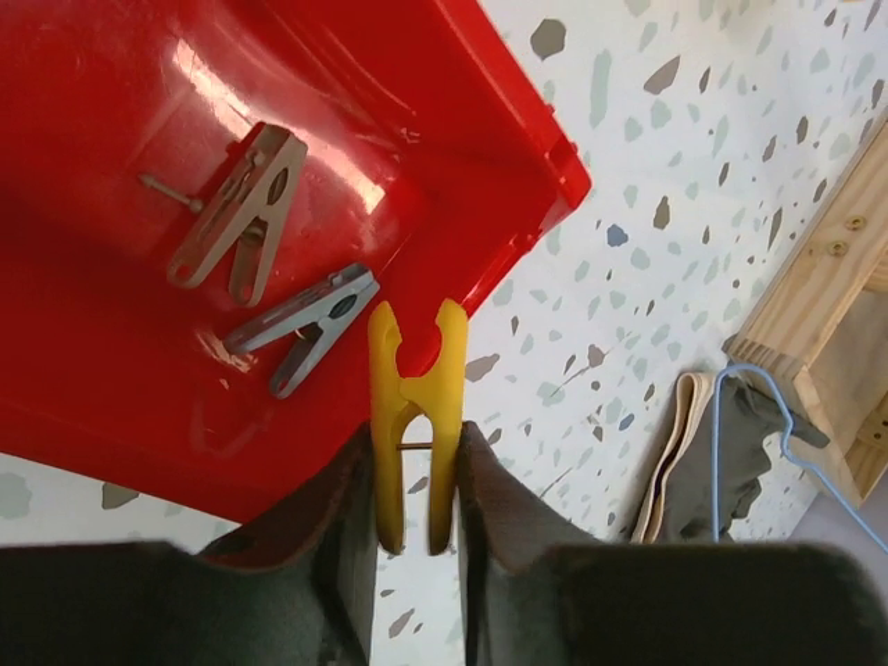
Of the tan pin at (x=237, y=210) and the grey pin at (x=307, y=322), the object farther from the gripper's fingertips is the tan pin.
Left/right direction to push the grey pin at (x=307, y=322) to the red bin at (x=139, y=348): left.
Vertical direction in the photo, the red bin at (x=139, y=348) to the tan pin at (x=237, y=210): up.
